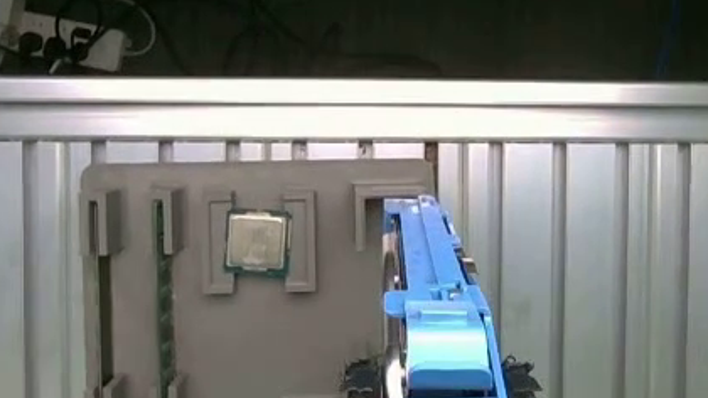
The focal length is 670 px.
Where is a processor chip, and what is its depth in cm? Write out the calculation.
Position in the image: (258, 235)
Edges: (228, 240), (288, 245)
Apparent span = √((288 − 228)² + (245 − 240)²) = 60 px
Actual span ≈ 3.4 cm
Distance = focal length × actual span / apparent span = 670 × 3.4 / 60 = 38.0 cm
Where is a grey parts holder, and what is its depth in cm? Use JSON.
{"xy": [221, 339], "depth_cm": 39.1}
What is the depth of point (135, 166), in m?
0.387
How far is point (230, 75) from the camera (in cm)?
119.2
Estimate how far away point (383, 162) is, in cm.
39.5
